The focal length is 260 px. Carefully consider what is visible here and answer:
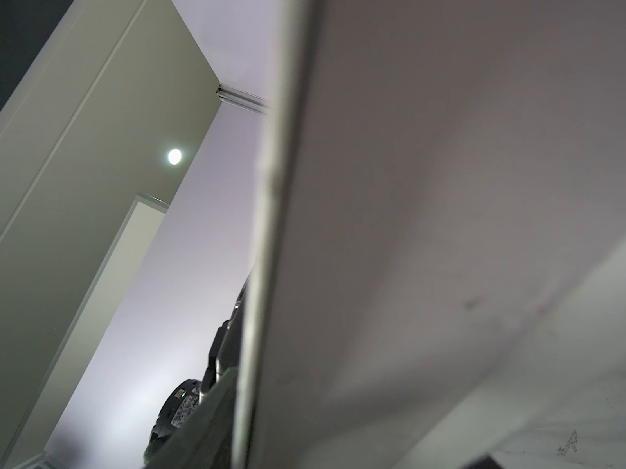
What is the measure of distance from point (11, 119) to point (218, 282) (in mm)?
1336

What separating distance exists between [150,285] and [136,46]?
1.542m

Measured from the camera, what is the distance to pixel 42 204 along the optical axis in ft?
4.503

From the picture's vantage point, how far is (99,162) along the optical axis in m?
1.561

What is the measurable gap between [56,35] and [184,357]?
1582 millimetres

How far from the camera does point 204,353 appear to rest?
27.01 inches

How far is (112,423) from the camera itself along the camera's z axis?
0.674 metres

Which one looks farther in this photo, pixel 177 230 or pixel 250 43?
pixel 177 230

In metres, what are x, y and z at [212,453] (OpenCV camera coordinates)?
(-0.025, 0.051, 0.067)

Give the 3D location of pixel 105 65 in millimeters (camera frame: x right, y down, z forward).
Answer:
(-1135, -867, 1432)

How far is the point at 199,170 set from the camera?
775mm

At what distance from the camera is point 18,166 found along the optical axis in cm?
125.8

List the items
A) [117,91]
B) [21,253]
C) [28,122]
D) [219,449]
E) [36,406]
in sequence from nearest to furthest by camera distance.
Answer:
[219,449] < [36,406] < [28,122] < [21,253] < [117,91]

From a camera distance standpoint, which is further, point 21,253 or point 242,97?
point 21,253

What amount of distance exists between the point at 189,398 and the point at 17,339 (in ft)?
6.277

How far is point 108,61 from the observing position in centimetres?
143.7

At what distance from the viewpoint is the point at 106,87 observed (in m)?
1.472

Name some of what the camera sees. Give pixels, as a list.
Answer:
- white book (474, 162)
